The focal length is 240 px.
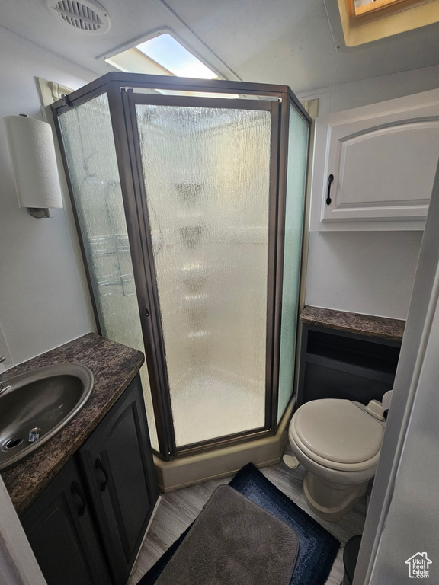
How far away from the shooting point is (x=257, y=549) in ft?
3.70

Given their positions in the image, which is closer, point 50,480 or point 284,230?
point 50,480

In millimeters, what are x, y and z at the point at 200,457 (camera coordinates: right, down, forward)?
(-112, 986, 1425)

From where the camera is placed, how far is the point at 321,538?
1.21m

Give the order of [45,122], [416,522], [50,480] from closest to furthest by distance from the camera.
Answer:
[416,522] < [50,480] < [45,122]

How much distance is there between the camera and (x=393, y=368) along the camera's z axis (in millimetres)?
1463

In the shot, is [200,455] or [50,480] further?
[200,455]

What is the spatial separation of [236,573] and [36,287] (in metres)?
1.60

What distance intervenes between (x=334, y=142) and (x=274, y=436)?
5.82 feet

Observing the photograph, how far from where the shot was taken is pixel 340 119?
1.21 meters

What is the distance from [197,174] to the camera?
3.67 feet

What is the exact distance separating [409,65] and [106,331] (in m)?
2.14

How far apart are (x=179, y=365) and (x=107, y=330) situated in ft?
1.66

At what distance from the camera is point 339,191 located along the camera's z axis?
4.20ft

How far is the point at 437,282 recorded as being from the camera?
28cm

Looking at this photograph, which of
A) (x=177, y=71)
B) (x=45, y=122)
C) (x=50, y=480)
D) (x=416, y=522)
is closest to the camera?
(x=416, y=522)

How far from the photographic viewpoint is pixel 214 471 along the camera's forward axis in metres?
1.47

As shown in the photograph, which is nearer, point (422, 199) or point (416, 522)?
point (416, 522)

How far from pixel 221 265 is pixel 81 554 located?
1.19 m

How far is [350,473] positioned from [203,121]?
1717 millimetres

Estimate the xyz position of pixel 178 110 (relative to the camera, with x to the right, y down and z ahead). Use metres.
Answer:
(-0.17, -0.78, 1.02)

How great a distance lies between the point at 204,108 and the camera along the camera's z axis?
3.41ft

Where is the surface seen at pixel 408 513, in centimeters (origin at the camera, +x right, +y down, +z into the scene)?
(28, 32, 35)
